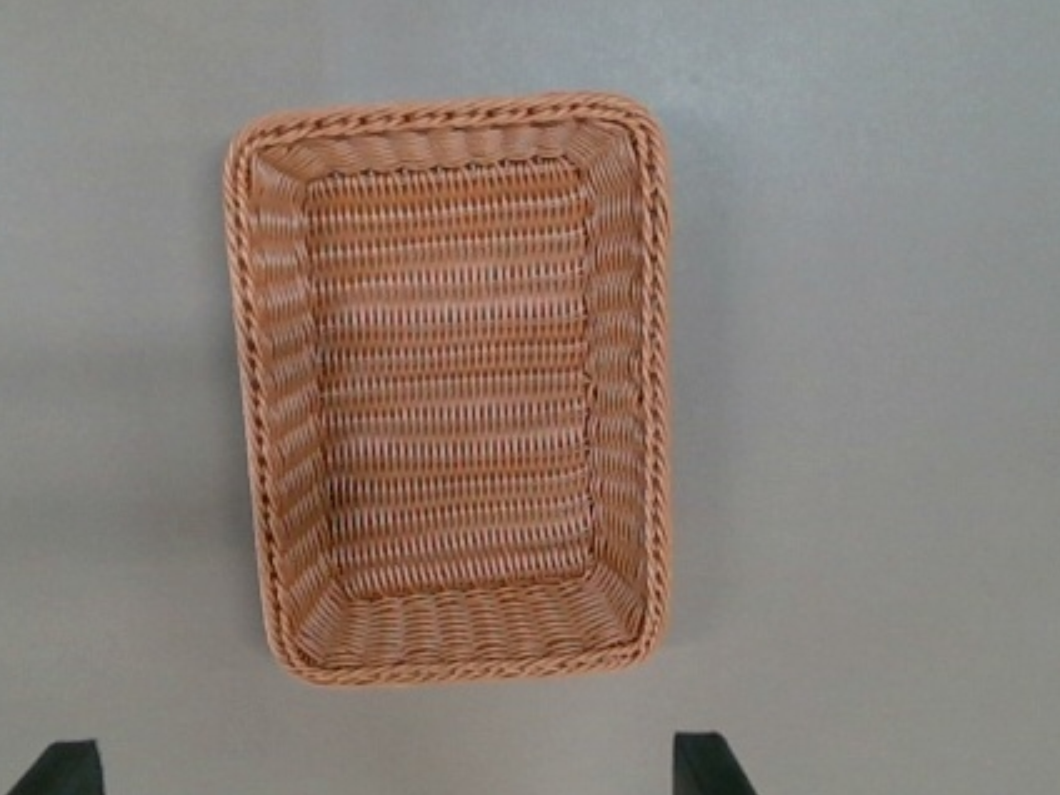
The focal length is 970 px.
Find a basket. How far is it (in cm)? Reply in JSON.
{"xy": [451, 388], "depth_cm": 61.2}
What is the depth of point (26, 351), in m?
0.615
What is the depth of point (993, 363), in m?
0.607
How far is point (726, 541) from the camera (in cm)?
63.3
